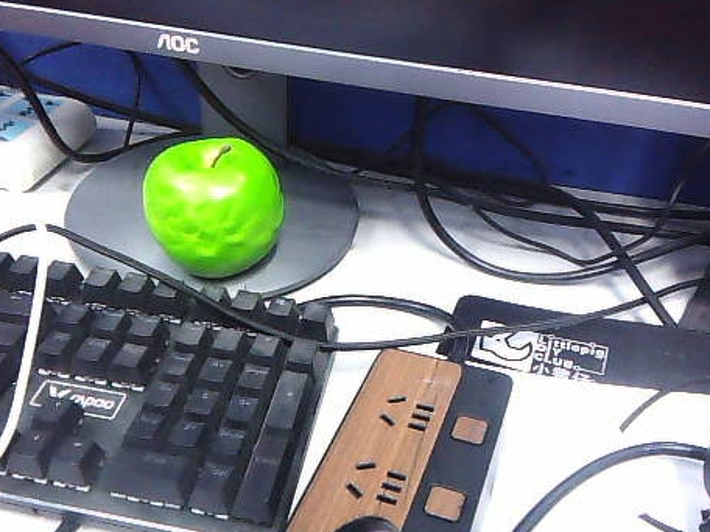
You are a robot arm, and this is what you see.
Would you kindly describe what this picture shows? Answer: A green apple sits on the base of a monitor on a white desk, with a black keyboard, a wood-patterned power strip and many black cables around it.
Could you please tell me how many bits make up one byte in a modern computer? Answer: Eight bits
Out of the spot at pixel (307, 280) and the spot at pixel (573, 49), which one is the farther away? Reply in plain English. Answer: My answer is the spot at pixel (307, 280).
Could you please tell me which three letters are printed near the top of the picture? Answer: The letters AOC
In terms of distance from the camera, does the power strip at pixel (380, 490) exceed the spot at pixel (369, 61)? (yes/no) Answer: No.
What is the depth value of the spot at pixel (475, 431)? Reply in plain English. Answer: The camera is 0.317m from the spot at pixel (475, 431).
